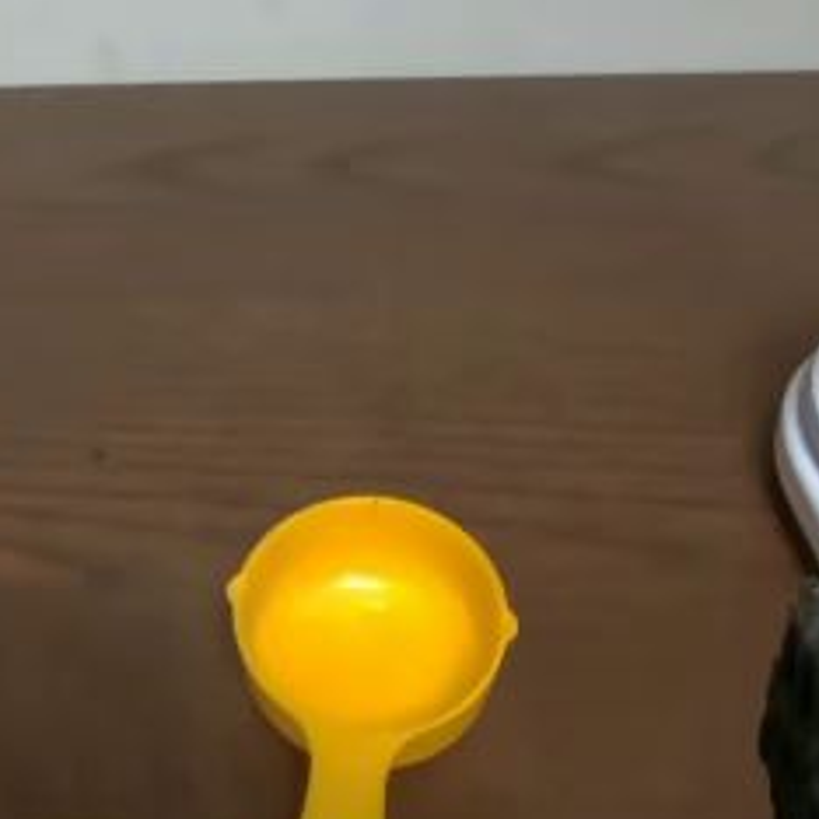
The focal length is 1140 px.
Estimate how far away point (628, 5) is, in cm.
59.8
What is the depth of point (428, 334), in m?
0.419
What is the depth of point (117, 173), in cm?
52.8
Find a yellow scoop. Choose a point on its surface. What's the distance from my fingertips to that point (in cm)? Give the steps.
Where the fingertips would meet: pixel (235, 670), depth ~ 9.5 cm
Yellow scoop: pixel (372, 621), depth ~ 29.0 cm
Forward = object depth - fingertip depth = 29.0 - 9.5 = 19.5 cm
Right of the fingertips ~ 3.3 cm
Down from the fingertips ~ 5.6 cm
Straight-line distance = sqrt(forward**2 + right**2 + down**2) = sqrt(19.5**2 + 3.3**2 + 5.6**2) = 20.6 cm
